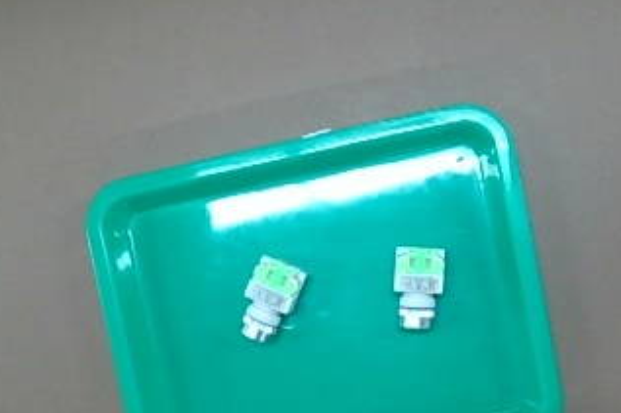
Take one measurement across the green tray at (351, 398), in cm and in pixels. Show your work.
True size ≈ 33.9 cm
Edges: (114, 352), (537, 268)
Size in pixels = √((537 - 114)² + (352 - 268)²) = 431 px
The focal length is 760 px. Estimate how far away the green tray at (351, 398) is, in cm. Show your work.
Depth = focal length × true size / size in pixels = 760 × 33.9 / 431 = 59.8 cm
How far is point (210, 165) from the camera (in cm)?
60.0
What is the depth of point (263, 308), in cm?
61.1
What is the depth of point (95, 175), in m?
0.625
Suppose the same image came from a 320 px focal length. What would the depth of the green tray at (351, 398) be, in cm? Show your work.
Depth = focal length × true size / size in pixels = 320 × 33.9 / 431 = 25.2 cm
